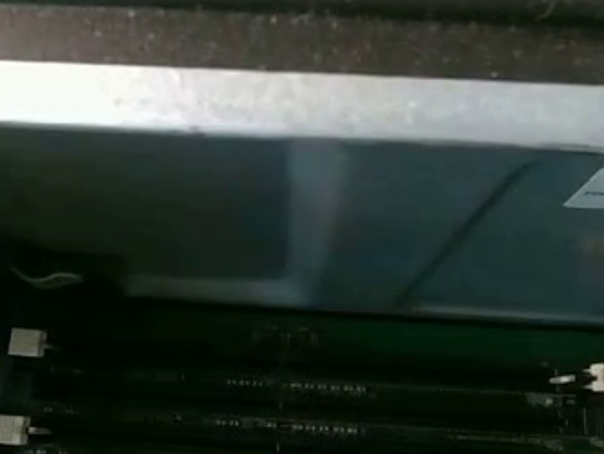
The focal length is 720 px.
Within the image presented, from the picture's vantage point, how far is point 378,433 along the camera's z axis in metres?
0.188

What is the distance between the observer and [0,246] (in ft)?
0.516

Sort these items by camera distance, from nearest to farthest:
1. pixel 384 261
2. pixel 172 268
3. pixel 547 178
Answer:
pixel 547 178
pixel 384 261
pixel 172 268

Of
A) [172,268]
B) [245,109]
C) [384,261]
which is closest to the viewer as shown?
[245,109]

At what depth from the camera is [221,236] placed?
5.60 inches

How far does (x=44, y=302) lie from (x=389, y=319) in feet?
0.305

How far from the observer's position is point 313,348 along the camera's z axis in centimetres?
19.4

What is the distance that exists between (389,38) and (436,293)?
4.84 inches

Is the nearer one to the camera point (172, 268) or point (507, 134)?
point (507, 134)

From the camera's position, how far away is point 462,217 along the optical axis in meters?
0.112

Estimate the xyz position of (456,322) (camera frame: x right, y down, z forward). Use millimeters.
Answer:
(41, 25, 196)

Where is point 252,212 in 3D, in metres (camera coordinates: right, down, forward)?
(-0.009, -0.003, 0.126)

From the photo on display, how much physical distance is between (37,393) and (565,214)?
0.437 ft

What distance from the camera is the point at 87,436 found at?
0.185m

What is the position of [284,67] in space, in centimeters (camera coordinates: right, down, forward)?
(-0.1, -1.2, 5.3)

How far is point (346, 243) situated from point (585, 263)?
4.5cm

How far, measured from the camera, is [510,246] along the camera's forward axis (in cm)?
12.8

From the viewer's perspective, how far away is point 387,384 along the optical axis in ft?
0.628

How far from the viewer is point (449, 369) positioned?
0.193m

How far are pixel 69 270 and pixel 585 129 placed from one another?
145 mm

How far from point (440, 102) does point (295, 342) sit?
0.484 ft

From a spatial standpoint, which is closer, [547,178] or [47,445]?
[547,178]

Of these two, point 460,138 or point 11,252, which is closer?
point 460,138
